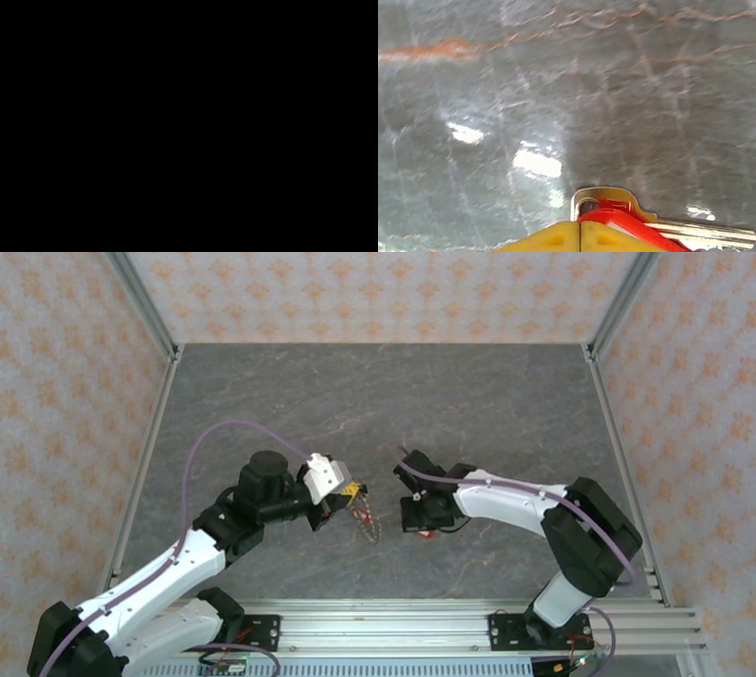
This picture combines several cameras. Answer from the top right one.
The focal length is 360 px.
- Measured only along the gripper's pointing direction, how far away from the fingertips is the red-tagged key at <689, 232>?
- roughly 0.8 centimeters
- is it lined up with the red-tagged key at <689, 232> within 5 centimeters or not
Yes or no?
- yes
